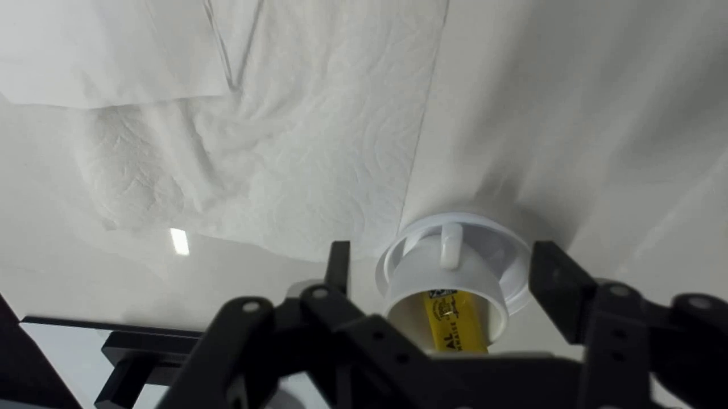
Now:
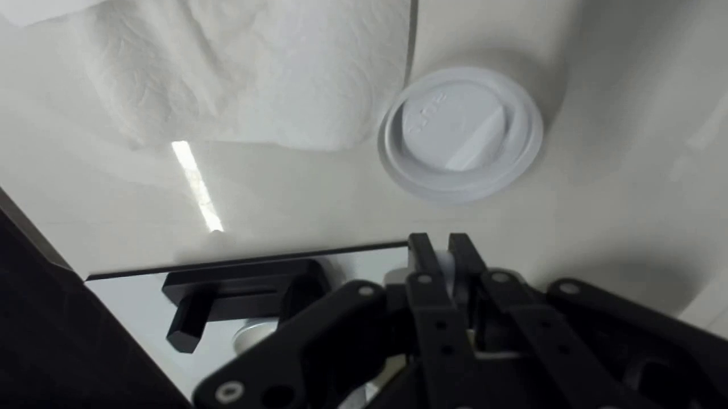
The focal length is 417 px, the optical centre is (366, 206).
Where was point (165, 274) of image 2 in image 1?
[108, 331]
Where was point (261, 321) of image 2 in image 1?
hidden
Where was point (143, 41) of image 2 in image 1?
[140, 140]
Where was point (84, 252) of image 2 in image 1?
[28, 296]
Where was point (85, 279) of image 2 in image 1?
[21, 320]
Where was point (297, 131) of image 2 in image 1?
[280, 240]
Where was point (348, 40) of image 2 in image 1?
[348, 179]
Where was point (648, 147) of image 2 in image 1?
hidden
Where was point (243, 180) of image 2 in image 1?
[214, 267]
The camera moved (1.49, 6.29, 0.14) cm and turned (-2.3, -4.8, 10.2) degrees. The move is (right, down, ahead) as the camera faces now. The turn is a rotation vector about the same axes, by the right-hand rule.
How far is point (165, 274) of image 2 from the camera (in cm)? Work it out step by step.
Match in image 1: (108, 331)
Lens distortion: small
Corrected for the turn = (108, 331) rotated by (2.3, 4.8, -10.2) degrees = (180, 346)
Disparity in y = 346 - 274 = 72 px
Pixels from centre = 346 - 206 = 140 px
Depth = (focal length × move down - pixels from centre × move ahead) / disparity = (417 × 6.29 - 140 × 0.14) / 72 = (2622.93 - 19.6) / 72 = 2603.33 / 72 = 36.2 cm
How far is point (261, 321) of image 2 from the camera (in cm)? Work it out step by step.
Match in image 1: hidden, so can't triangulate
Depth by eye ≈ 37.2 cm
